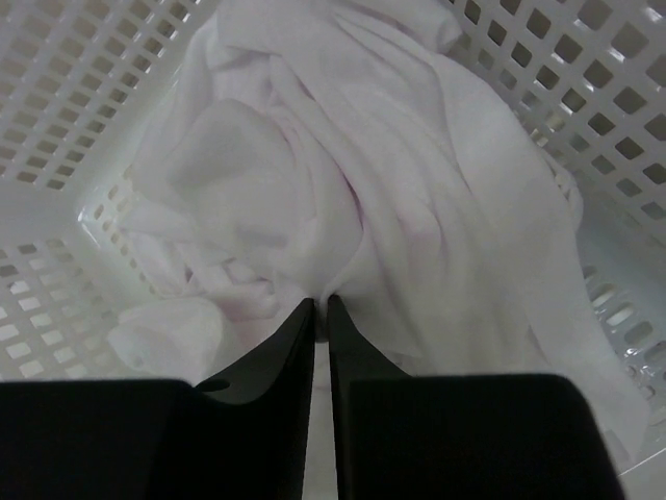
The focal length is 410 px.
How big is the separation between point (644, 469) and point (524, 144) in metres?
0.14

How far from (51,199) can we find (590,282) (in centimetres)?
26.0

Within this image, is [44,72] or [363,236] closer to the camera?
[363,236]

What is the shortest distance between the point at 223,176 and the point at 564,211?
0.394 feet

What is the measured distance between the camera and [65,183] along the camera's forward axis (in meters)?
0.22

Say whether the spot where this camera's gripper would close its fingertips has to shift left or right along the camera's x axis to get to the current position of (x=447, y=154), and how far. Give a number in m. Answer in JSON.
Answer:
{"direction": "right", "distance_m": 0.043}

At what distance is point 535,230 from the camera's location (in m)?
0.13

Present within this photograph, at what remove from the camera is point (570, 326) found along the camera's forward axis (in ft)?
0.45

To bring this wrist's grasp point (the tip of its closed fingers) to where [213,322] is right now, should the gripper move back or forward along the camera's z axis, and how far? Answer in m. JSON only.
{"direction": "forward", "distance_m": 0.020}

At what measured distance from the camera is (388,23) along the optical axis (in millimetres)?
134

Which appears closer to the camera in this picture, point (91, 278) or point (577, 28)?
point (577, 28)

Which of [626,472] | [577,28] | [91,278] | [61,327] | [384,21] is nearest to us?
[577,28]

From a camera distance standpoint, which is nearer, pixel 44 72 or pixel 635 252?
pixel 635 252

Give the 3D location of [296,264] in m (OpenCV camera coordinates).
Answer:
(-0.013, 0.004, 0.142)

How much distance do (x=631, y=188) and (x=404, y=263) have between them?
0.08 metres

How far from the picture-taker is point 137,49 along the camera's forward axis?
19.0cm

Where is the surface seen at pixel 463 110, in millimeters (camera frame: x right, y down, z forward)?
(43, -48, 136)

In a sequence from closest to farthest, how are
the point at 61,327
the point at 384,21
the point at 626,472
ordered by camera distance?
the point at 384,21, the point at 626,472, the point at 61,327

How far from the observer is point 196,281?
191mm

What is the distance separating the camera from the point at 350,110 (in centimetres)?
14.1

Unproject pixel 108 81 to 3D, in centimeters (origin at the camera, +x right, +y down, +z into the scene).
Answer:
(-10.8, -8.2, 19.3)

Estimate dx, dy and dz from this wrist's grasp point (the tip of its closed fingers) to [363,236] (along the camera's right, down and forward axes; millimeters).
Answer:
(15, -25, -11)

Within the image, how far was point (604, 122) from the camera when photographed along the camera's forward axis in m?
0.12

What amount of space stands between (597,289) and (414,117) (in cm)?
10.0

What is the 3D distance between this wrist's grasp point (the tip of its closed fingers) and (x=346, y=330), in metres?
0.04

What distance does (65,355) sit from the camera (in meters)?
0.18

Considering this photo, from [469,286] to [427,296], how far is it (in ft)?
0.05
